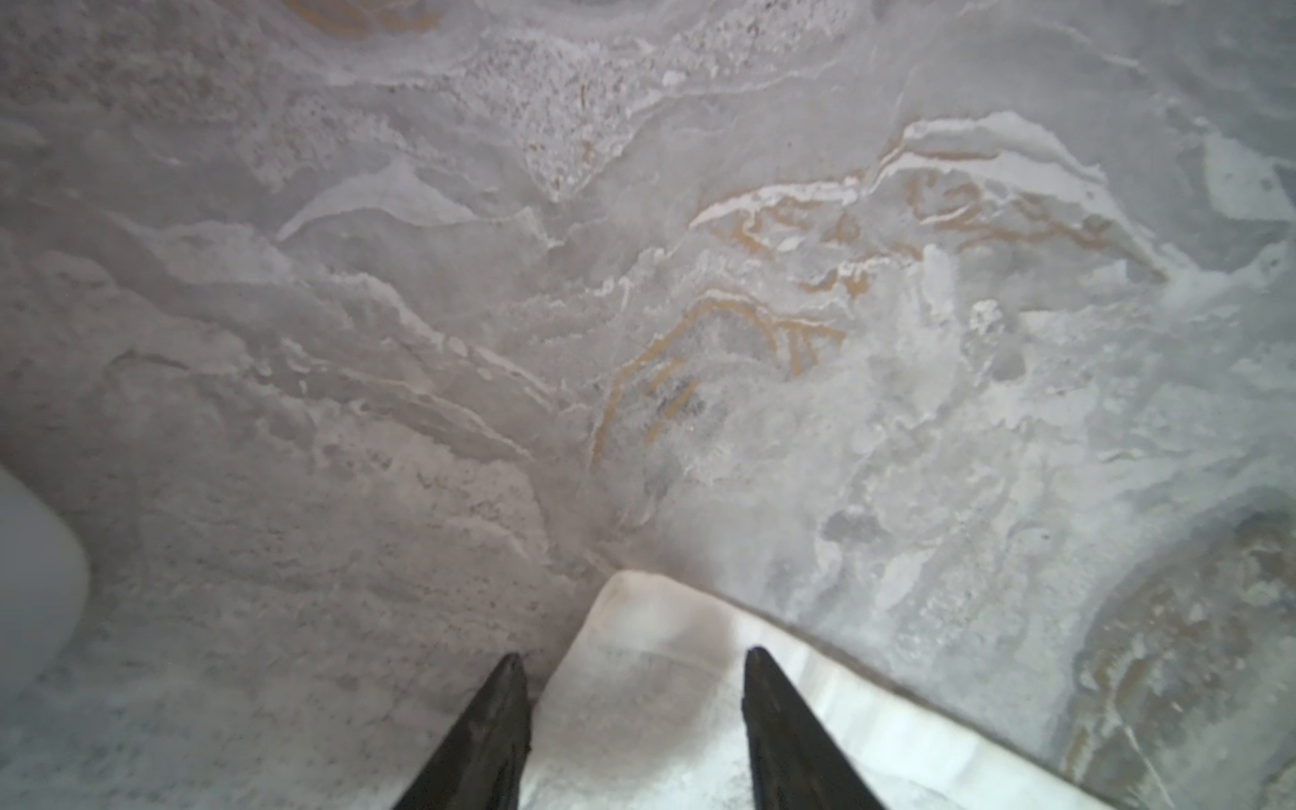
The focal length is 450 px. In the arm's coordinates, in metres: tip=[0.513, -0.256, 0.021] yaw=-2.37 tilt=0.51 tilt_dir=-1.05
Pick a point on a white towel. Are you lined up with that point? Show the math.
White towel: pixel (636, 730)
Where the gripper would land: (628, 665)
Offset right in the picture ~ 0.002 m
Offset up in the picture ~ -0.013 m
Picture right, in the arm's axes = (cos(yaw), sin(yaw)) = (cos(-2.37), sin(-2.37)) = (-0.717, -0.697)
Picture up, in the arm's axes = (-sin(yaw), cos(yaw)) = (0.697, -0.717)
Move = offset right * picture right + offset up * picture up = 0.002 * (-0.717, -0.697) + (-0.013) * (0.697, -0.717) = (-0.010, 0.008) m
Goal = tip + move = (0.513, -0.256) + (-0.010, 0.008) = (0.503, -0.248) m
Distance to move = sqrt((-0.010)**2 + 0.008**2) = 0.013 m
Lined up (within 0.02 m)? 0.013 < 0.02, so yes
